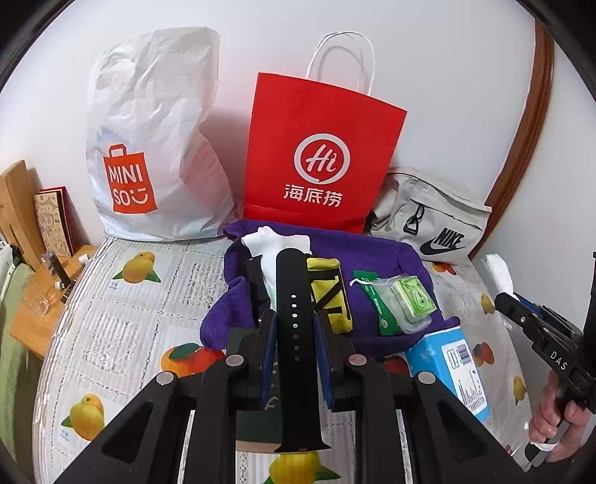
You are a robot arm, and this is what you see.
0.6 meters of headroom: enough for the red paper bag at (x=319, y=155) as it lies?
yes
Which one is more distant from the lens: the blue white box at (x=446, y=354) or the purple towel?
the purple towel
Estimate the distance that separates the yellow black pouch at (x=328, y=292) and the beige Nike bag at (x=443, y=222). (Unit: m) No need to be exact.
0.31 meters
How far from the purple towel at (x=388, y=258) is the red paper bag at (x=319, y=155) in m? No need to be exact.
0.23 meters
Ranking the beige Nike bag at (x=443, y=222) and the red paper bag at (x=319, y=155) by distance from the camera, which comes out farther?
the beige Nike bag
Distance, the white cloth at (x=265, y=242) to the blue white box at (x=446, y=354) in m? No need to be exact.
0.28 meters
